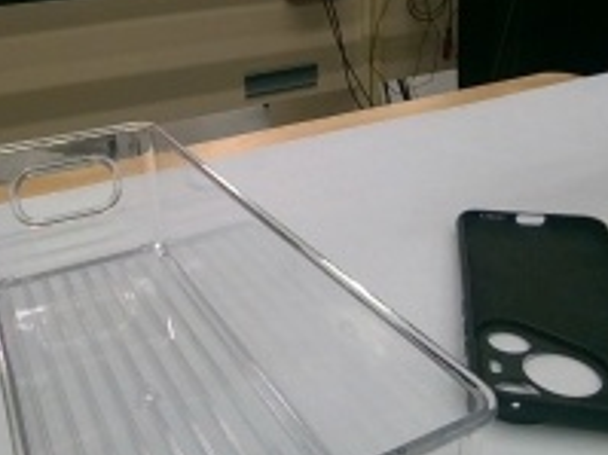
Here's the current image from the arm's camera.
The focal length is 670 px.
Question: how far between the spot at pixel (374, 184) and the spot at pixel (294, 297)
[millimeters]
Answer: 234 millimetres

Question: Work out how far the spot at pixel (389, 355) is from the camera's viewpoint. [millimeters]
Answer: 186 millimetres

Question: Tell me how far into the scene the spot at pixel (349, 166) sits, measured from the camera. [millimeters]
Answer: 482 millimetres

Question: What's the depth of the spot at pixel (294, 297) in this frame? [millimeters]
Answer: 233 millimetres

Question: What's the distance to the spot at pixel (453, 288) from the camera position? [millimeters]
Answer: 337 millimetres

Question: How far does the camera sit from the spot at pixel (545, 151)? [millimeters]
Answer: 503 millimetres

